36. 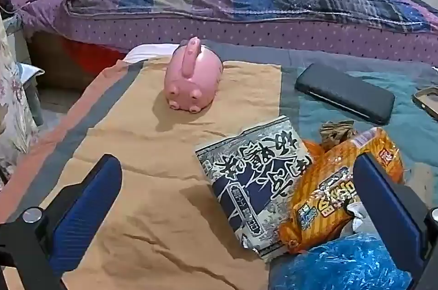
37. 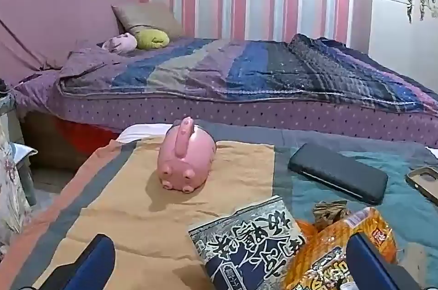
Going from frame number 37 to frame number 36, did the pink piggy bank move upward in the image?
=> Yes.
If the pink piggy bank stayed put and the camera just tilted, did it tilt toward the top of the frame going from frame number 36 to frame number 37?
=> Yes.
